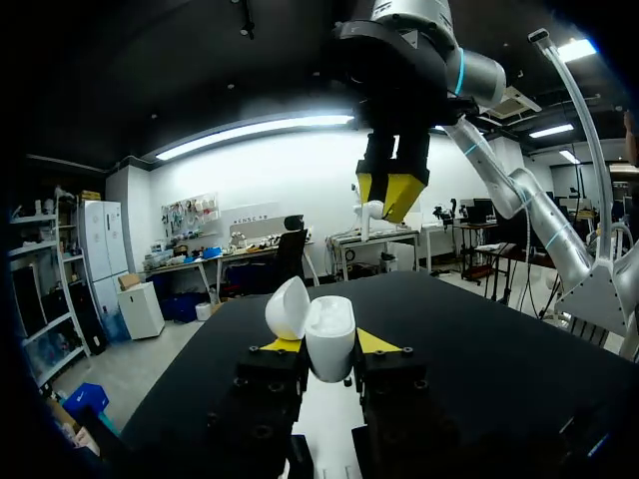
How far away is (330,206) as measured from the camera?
3063mm

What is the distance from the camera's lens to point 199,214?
2.79 metres

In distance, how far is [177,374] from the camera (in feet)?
0.81

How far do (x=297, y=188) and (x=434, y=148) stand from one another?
257.2 cm

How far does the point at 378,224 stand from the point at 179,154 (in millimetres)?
3298

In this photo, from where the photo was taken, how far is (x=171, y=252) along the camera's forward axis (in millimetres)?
2629

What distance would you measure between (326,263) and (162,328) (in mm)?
2549

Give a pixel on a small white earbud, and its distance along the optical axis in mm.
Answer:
(370, 210), 155 mm

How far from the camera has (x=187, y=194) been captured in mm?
2740

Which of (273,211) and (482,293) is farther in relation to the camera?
(273,211)

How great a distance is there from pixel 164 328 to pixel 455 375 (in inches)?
119.00

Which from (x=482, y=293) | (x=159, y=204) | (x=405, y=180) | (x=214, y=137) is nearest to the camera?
(x=405, y=180)

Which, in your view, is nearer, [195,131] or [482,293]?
[482,293]

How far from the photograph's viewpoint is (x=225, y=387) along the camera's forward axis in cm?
23.7

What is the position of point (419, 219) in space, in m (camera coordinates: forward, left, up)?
(2.673, -1.160, 0.438)

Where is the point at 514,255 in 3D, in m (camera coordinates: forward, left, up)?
(0.696, -0.818, -0.021)

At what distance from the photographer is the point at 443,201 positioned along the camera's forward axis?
10.714ft

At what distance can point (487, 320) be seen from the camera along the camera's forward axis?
312mm

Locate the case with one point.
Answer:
[328,344]
